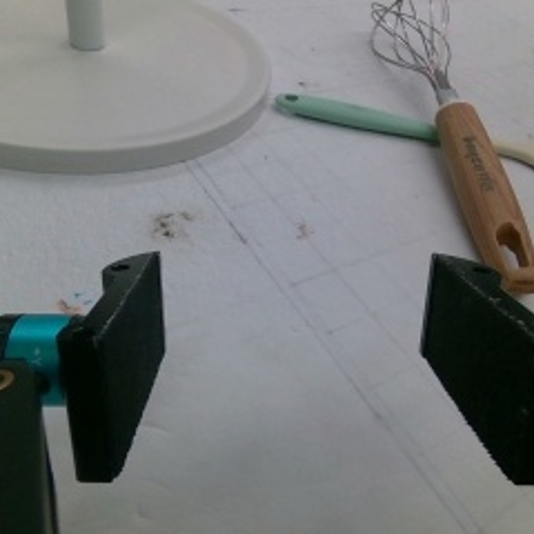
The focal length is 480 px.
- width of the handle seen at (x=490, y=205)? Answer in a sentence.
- To grasp the handle seen at (x=490, y=205), the gripper must open about 1.0 inches.
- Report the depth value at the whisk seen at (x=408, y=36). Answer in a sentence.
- The depth at the whisk seen at (x=408, y=36) is 15.5 inches.
